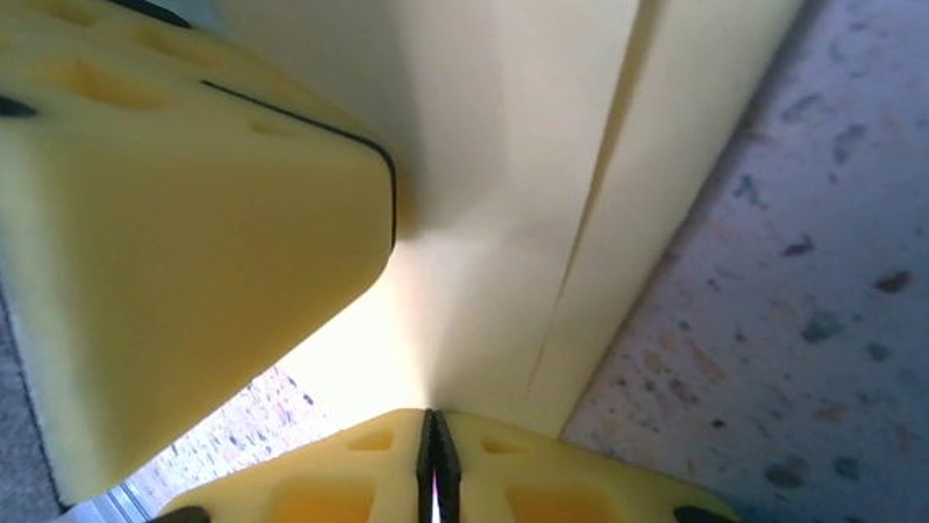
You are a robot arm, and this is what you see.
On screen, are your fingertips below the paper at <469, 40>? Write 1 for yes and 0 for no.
1
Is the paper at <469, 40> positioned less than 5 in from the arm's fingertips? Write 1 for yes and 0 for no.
1
